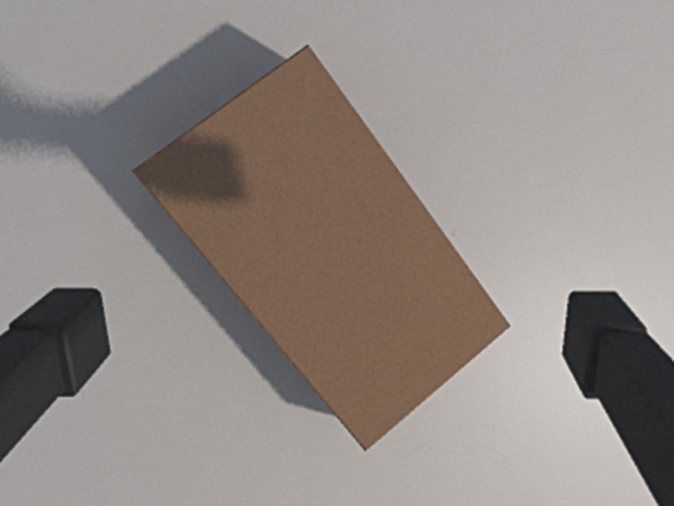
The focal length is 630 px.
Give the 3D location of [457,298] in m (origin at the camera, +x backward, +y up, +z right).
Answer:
(-0.205, -0.015, 0.040)

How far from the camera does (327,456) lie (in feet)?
0.77

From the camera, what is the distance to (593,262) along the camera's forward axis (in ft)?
0.81

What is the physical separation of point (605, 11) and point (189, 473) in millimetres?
234

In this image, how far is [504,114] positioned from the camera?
9.27 inches

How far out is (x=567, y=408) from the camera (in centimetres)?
25.0

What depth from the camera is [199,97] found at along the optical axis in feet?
0.71

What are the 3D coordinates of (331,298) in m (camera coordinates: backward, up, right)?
(-0.197, -0.014, -0.002)

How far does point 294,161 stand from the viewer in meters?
0.19

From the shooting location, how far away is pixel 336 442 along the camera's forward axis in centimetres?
23.4

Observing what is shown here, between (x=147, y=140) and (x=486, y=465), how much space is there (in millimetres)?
175

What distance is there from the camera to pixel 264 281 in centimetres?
19.3
